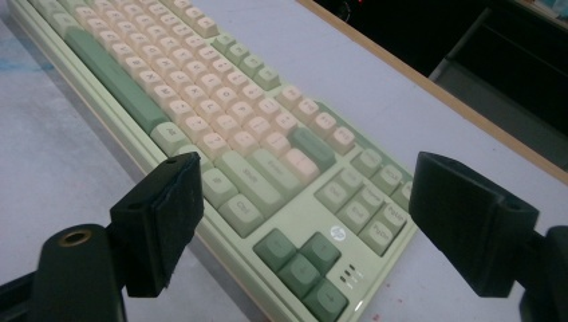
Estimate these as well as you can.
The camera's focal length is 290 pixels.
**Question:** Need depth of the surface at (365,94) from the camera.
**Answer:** Close to 35.7 cm.

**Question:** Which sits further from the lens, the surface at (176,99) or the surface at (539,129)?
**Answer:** The surface at (539,129) is farther.

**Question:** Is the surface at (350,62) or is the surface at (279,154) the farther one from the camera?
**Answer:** Looks like the surface at (350,62).

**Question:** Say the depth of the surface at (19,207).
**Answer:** That's 16.0 cm.

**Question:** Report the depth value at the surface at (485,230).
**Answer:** Around 7.0 cm.

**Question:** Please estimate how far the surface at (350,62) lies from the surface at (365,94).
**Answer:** 7.0 cm

